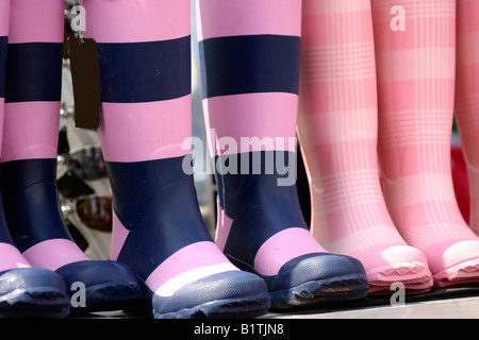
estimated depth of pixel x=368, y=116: 1.82 m.
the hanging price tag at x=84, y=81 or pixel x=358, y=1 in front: The hanging price tag at x=84, y=81.
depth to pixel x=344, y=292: 1.50 m.
